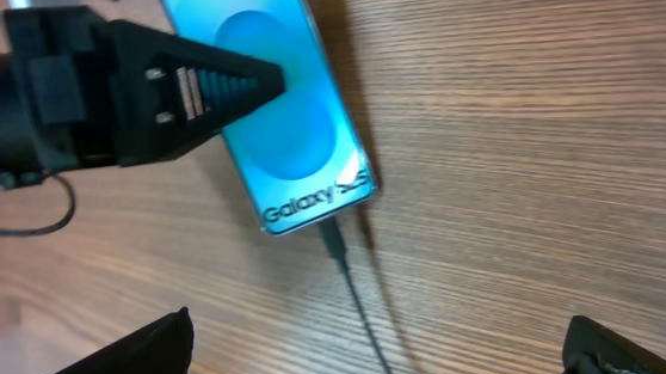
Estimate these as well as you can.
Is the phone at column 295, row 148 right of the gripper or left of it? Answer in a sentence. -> Relative to my fingers, the phone at column 295, row 148 is on my left.
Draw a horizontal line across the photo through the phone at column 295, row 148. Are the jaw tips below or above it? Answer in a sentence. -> In the photo, the jaw tips are below the phone at column 295, row 148.
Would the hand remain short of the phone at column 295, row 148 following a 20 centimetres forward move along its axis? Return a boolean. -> false
